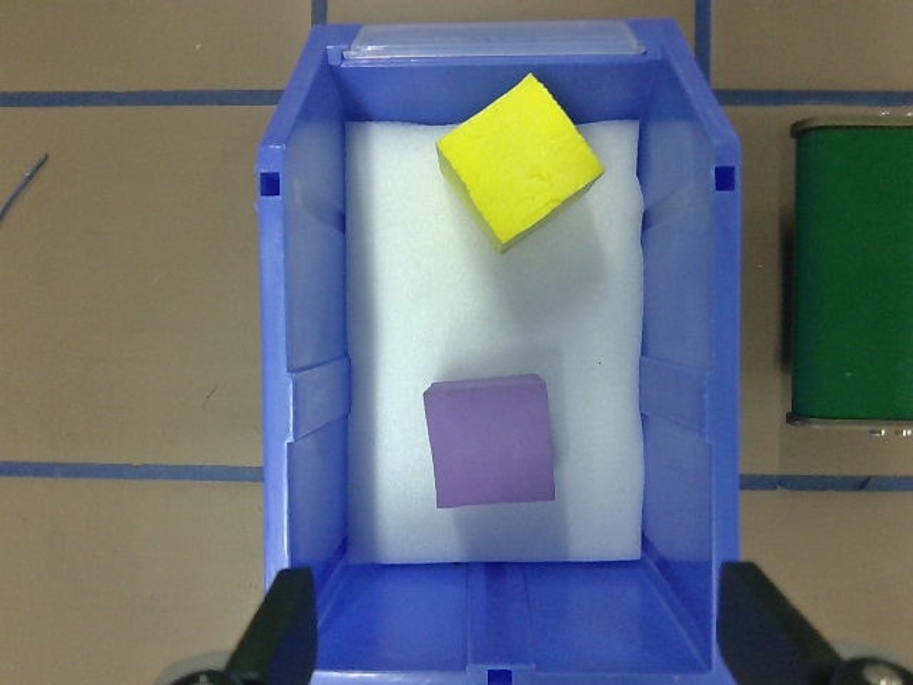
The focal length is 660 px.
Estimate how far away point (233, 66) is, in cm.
41.3
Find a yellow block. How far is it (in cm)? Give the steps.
Pixel: (521, 157)
Opposite edges: (469, 196), (571, 122)
Apparent size = √((571 - 469)² + (196 - 122)²) = 126 px
Real size ≈ 6.1 cm
Depth = focal length · real size / apparent size = 660 · 6.1 / 126 = 32.0 cm
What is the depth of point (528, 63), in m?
0.344
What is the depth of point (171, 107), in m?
0.416
